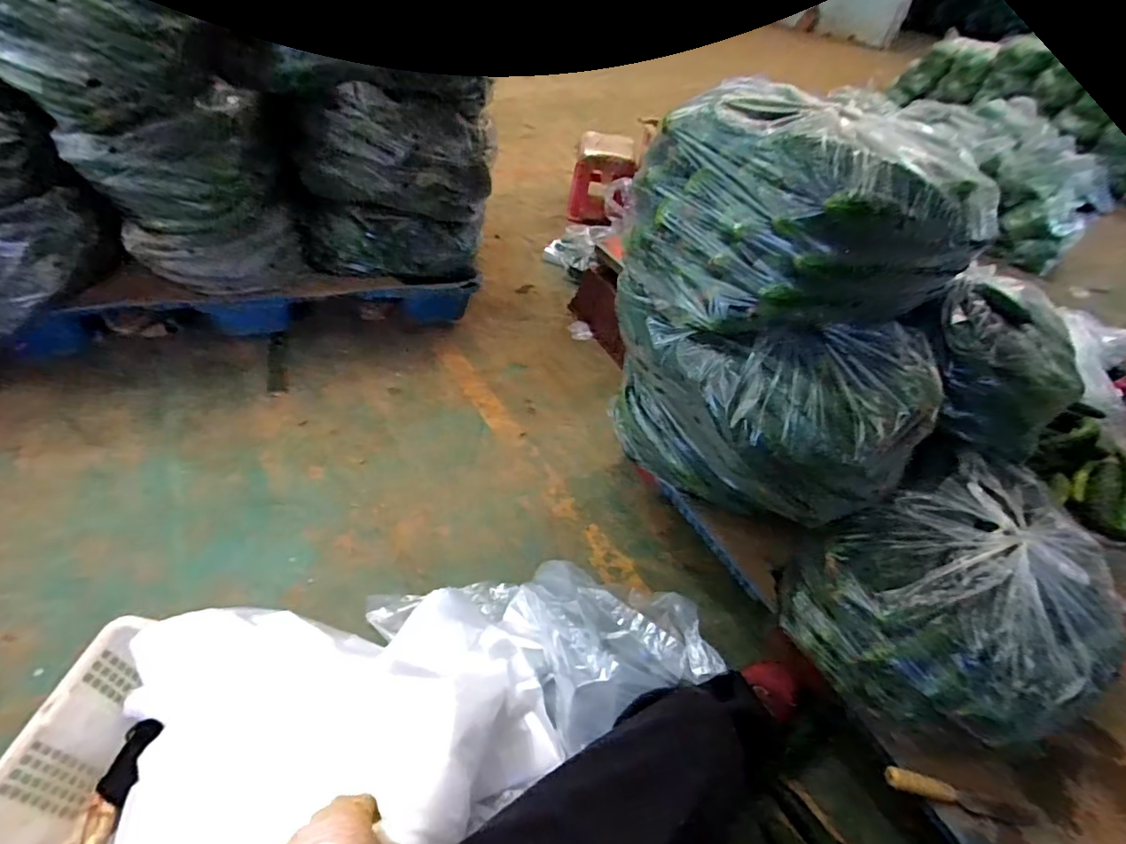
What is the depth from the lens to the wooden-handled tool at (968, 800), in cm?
70.5
